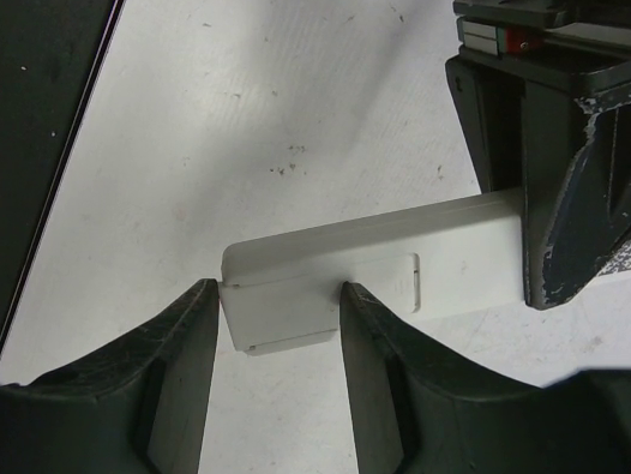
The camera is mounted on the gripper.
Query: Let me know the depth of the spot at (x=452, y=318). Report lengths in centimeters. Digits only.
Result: 37.7
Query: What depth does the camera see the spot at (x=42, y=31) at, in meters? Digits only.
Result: 0.233
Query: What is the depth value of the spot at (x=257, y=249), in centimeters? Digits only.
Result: 15.2
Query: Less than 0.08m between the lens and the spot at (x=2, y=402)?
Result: yes
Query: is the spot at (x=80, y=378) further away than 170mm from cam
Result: no
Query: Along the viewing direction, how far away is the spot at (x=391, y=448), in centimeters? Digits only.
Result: 8.0
